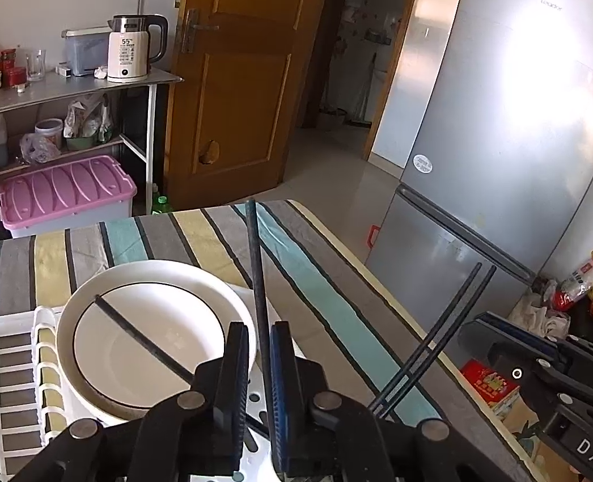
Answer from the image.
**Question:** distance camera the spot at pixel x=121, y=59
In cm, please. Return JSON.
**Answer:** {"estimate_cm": 95.0}

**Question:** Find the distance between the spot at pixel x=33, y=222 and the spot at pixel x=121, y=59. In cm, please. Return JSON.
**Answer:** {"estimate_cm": 64.0}

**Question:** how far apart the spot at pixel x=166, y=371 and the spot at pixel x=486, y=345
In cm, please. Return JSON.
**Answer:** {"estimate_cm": 22.3}

